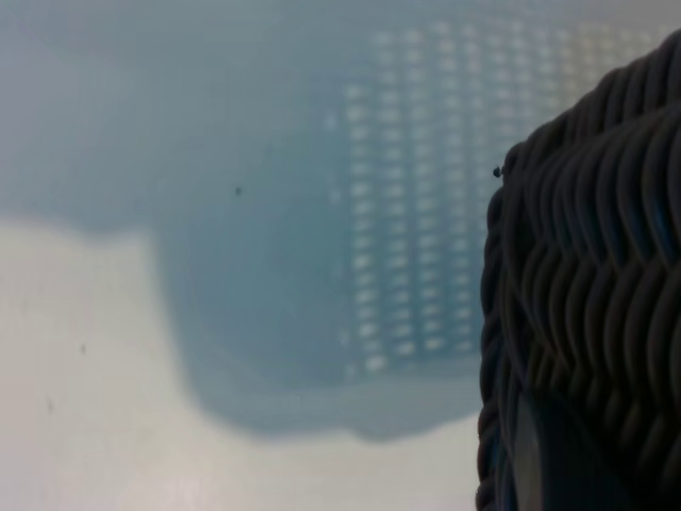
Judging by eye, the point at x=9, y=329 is 7 inches from the camera.
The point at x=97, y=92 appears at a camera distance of 7 inches.
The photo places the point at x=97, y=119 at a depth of 7 inches.
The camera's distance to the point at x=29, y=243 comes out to 7 inches.
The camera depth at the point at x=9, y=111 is 7 inches.
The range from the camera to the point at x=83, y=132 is 7 inches.
